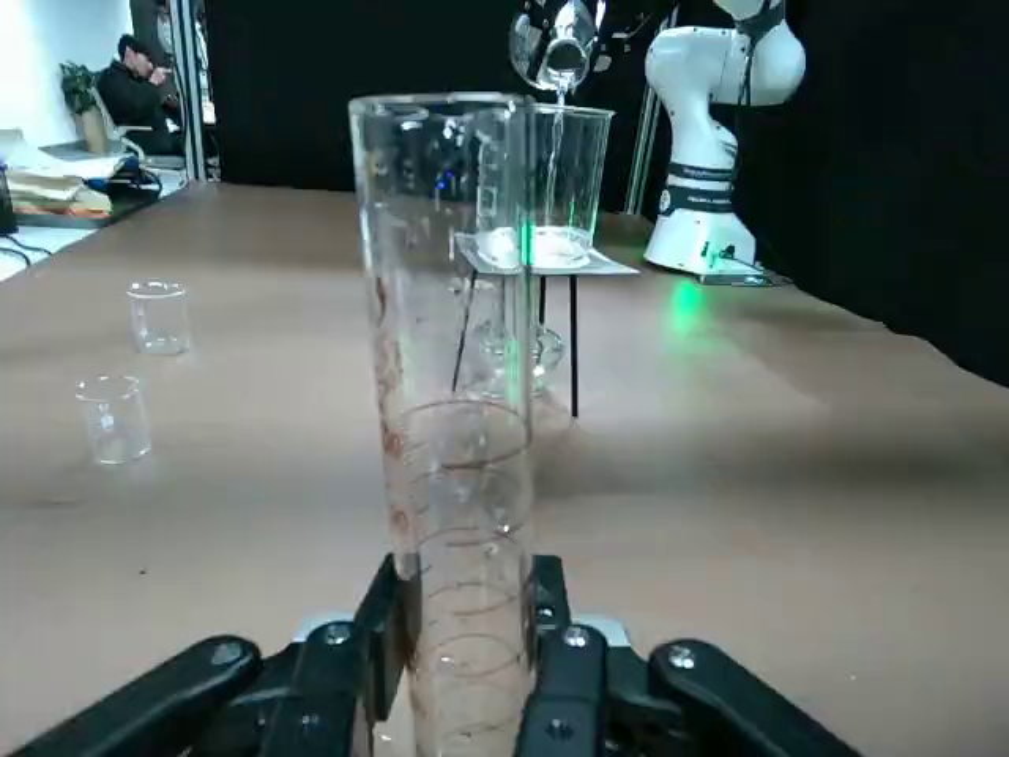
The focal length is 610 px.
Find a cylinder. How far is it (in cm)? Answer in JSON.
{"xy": [439, 158], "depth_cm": 10.4}
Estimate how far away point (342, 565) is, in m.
0.341
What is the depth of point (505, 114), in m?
0.102
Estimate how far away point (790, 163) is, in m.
1.113
